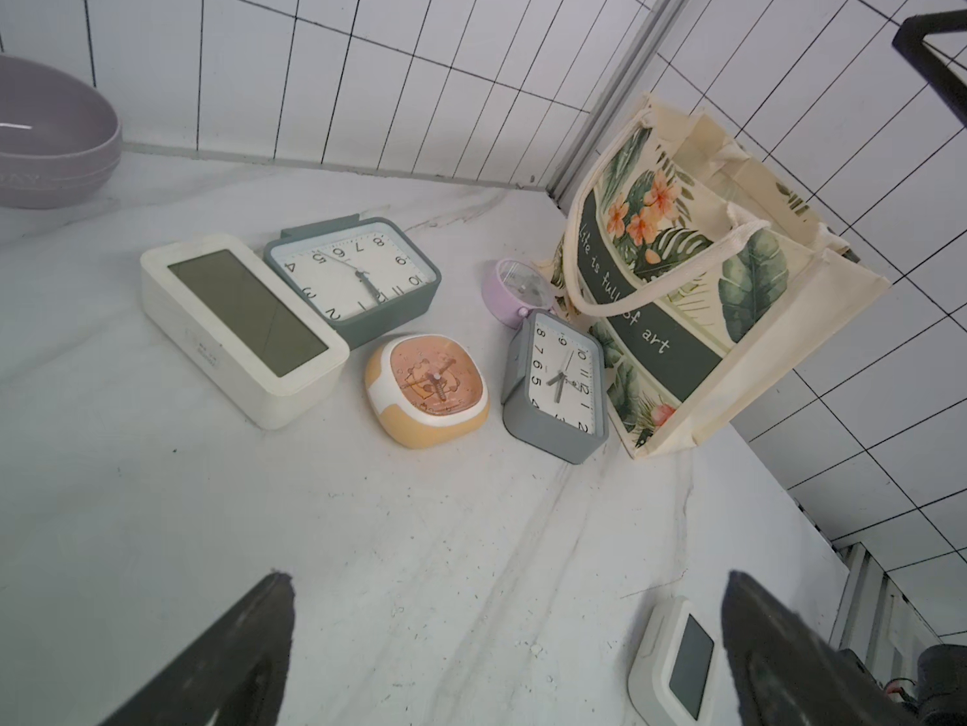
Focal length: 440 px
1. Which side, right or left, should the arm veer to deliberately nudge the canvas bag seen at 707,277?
Right
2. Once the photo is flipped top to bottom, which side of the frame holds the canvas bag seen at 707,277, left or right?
Right
